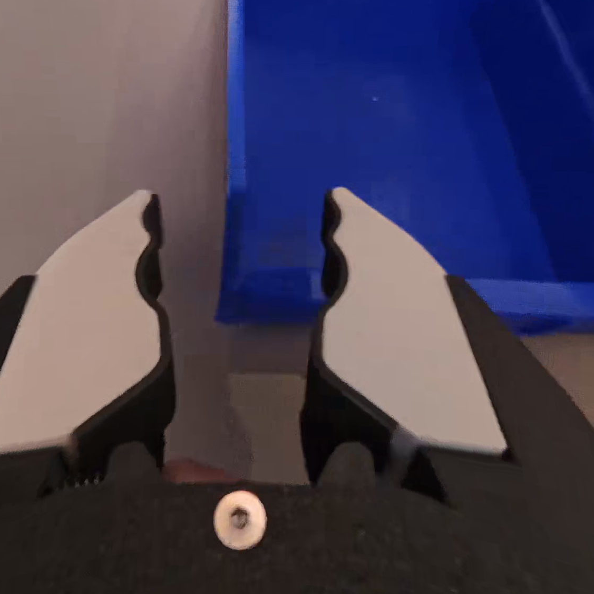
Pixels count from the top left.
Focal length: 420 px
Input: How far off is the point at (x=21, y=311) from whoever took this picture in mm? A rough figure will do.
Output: 78mm.
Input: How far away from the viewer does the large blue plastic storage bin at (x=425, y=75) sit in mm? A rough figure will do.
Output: 275mm.
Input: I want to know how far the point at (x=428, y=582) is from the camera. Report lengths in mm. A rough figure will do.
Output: 52mm.
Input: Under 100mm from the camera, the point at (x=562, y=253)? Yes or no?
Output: No.
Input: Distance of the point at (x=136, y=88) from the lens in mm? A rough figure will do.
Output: 209mm.
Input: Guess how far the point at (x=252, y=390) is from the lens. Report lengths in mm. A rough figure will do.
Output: 187mm.
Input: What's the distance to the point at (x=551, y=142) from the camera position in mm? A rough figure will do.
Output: 252mm.
